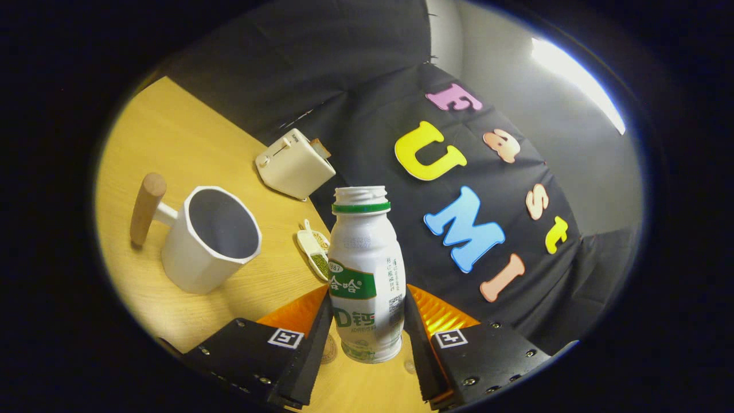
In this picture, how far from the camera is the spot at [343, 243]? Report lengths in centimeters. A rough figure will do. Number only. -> 11
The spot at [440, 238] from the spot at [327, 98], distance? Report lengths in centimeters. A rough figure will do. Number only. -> 112
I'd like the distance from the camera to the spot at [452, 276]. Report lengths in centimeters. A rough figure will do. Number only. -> 70
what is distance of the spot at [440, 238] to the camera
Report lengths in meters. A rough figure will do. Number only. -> 0.74
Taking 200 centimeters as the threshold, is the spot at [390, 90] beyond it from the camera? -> No.
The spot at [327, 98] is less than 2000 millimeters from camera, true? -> Yes.
